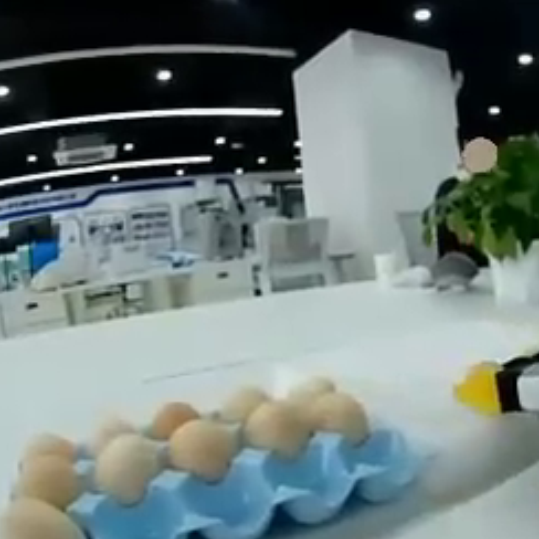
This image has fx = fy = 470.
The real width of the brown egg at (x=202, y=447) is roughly 4 centimeters.
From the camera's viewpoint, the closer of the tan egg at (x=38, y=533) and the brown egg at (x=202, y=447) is the tan egg.
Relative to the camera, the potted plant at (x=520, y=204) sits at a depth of 77 centimeters.
